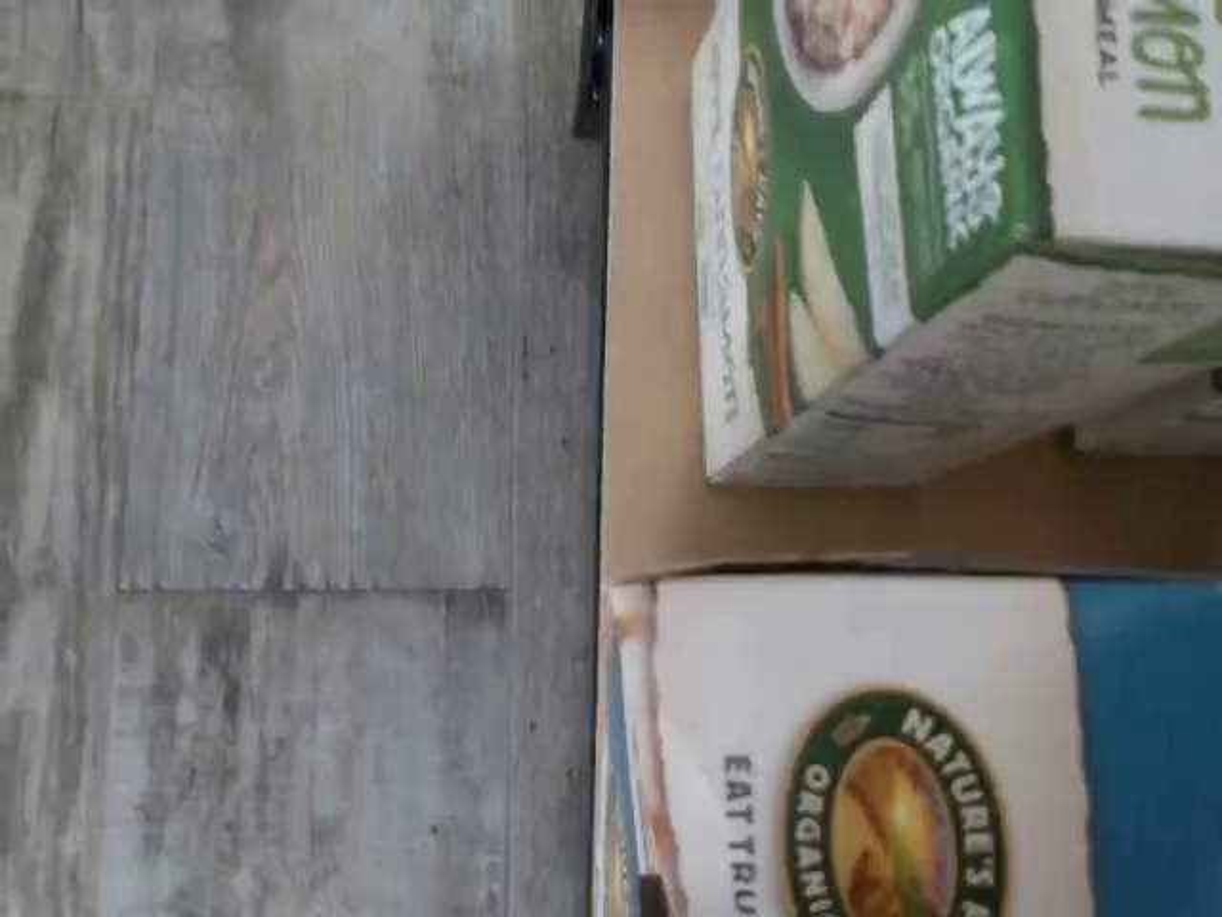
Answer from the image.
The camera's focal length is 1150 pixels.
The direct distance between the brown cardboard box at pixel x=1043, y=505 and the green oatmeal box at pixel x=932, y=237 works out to 20.4 cm.
